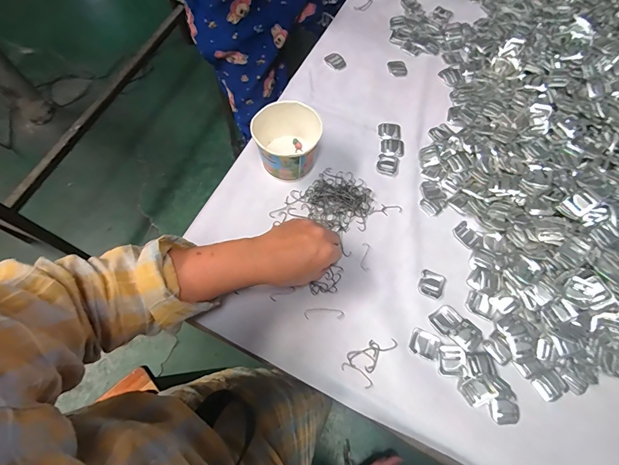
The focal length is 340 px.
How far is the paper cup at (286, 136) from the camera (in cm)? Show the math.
Opposite edges: (286, 100), (286, 181)
Physical span ~ 11.7 cm
Span in pixels = 181 - 100 = 81 px
Depth = focal length * physical span / span in pixels = 340 * 11.7 / 81 = 49.1 cm
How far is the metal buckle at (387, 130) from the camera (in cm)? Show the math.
Opposite edges: (377, 131), (400, 131)
Physical span ~ 3.7 cm
Span in pixels = 400 - 377 = 23 px
Depth = focal length * physical span / span in pixels = 340 * 3.7 / 23 = 54.7 cm
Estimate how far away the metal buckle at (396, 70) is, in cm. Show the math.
Opposite edges: (388, 69), (407, 69)
Physical span ~ 3.4 cm
Span in pixels = 407 - 388 = 19 px
Depth = focal length * physical span / span in pixels = 340 * 3.4 / 19 = 60.8 cm
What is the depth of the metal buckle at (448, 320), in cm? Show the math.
Opposite edges: (436, 310), (455, 329)
Physical span ~ 3.5 cm
Span in pixels = sqrt((455 - 436)**2 + (329 - 310)**2) = 27 px
Depth = focal length * physical span / span in pixels = 340 * 3.5 / 27 = 44.1 cm
